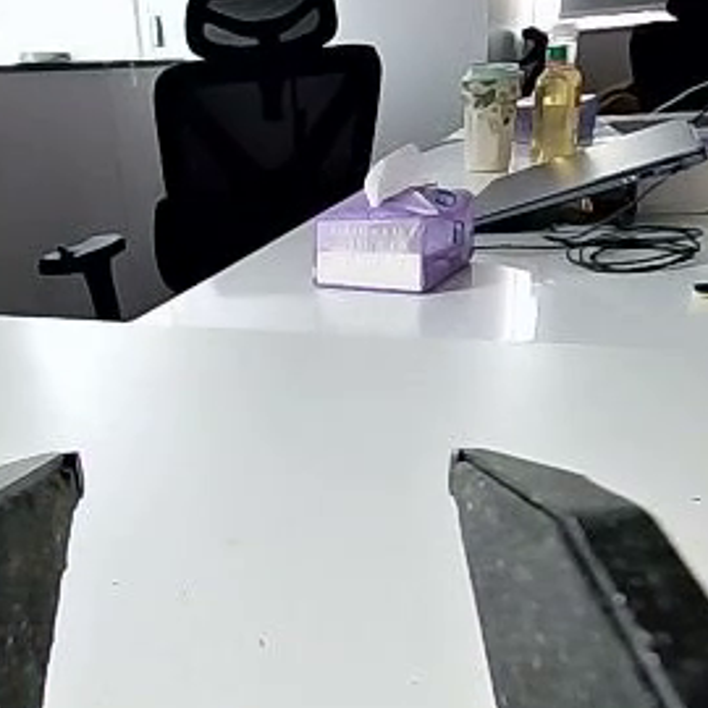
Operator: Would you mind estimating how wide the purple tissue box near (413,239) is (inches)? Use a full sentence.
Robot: In reality, the purple tissue box near (413,239) is 3 in wide.
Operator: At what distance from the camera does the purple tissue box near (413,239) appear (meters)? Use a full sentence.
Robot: The distance from the camera to the purple tissue box near (413,239) is 0.60 m.
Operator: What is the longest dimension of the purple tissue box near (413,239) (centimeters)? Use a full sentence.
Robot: The longest side of the purple tissue box near (413,239) is approximately 13 cm.
